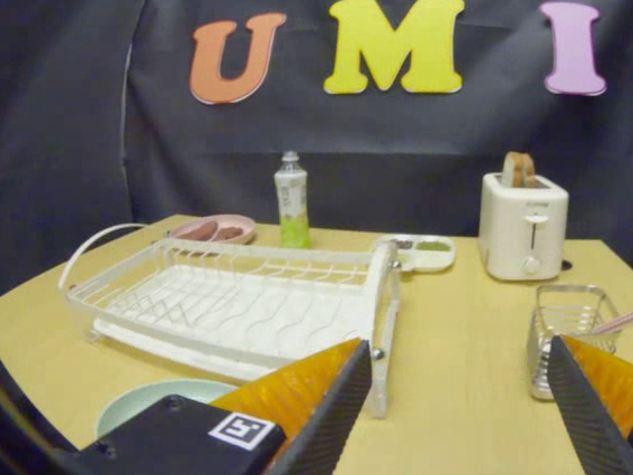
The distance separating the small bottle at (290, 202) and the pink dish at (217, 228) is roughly 26 centimeters.
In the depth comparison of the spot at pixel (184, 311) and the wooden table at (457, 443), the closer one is the wooden table at (457, 443).
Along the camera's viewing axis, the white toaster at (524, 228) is 47 centimeters out.
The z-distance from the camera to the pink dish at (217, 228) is 84 centimeters.
